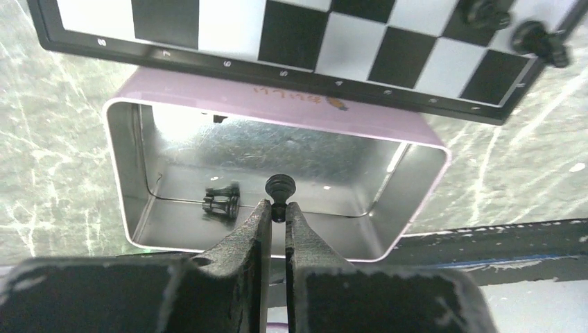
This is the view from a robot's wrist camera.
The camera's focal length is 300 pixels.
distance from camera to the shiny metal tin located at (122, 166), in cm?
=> 17.0 centimetres
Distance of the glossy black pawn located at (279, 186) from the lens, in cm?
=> 15.1 centimetres
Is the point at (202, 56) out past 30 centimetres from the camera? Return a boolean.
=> False
